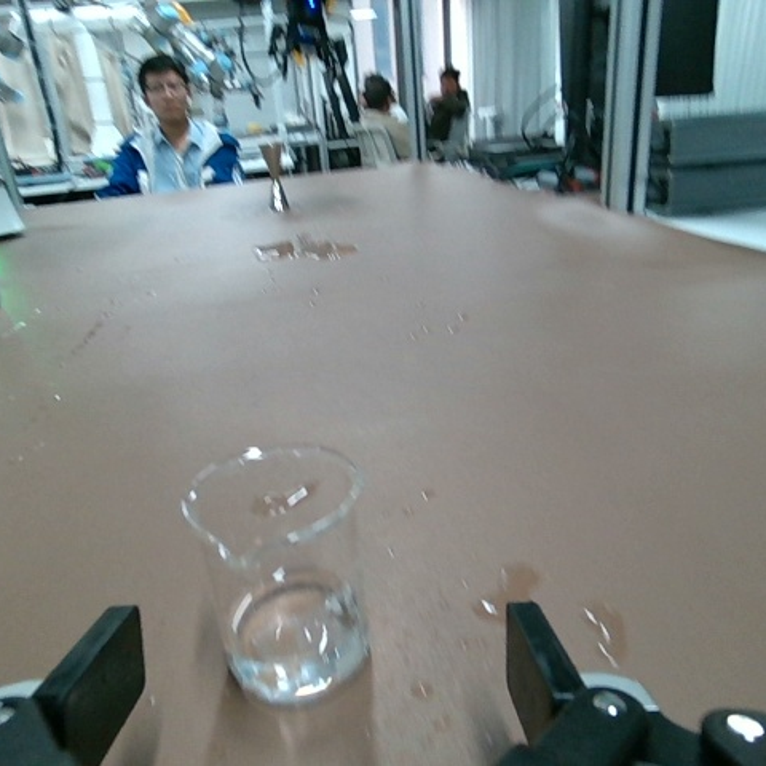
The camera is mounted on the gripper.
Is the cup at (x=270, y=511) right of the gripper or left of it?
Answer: left
